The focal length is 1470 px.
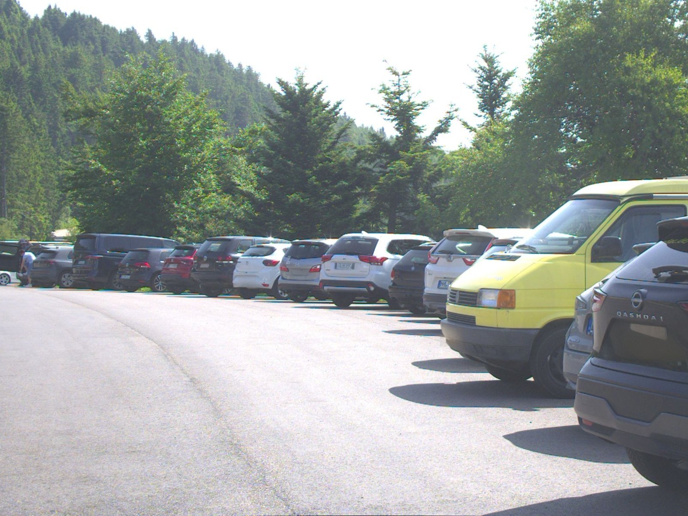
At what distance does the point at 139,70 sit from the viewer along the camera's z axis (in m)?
59.3

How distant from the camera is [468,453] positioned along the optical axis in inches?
378

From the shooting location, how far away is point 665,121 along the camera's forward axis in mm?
33146

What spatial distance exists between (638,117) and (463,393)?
21.2 meters

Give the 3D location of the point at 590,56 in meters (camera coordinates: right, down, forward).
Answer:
(5.72, -4.65, 34.11)

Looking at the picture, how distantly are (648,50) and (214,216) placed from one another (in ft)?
81.6

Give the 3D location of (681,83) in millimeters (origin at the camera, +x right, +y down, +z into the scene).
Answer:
(7629, -3910, 33188)

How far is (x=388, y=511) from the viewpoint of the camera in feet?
25.3

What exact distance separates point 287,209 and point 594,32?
21989 mm

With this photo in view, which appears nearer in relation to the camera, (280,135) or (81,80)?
(280,135)

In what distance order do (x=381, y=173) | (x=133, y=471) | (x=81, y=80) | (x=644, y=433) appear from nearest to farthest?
(x=644, y=433)
(x=133, y=471)
(x=381, y=173)
(x=81, y=80)

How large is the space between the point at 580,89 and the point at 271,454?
26.8 meters

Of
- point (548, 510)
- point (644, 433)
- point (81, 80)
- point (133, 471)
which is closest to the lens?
point (644, 433)

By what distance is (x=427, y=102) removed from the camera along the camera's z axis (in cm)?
5329

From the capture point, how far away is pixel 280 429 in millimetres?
10885

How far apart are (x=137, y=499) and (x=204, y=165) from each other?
51779 millimetres

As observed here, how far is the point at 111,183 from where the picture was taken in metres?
59.4

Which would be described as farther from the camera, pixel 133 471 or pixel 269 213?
pixel 269 213

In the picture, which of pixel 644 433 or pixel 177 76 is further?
pixel 177 76

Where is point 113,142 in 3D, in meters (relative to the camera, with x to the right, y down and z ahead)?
(-10.89, -5.43, 69.72)

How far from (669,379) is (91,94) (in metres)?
64.2

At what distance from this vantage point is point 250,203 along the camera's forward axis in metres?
56.6

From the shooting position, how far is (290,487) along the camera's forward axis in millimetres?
8394
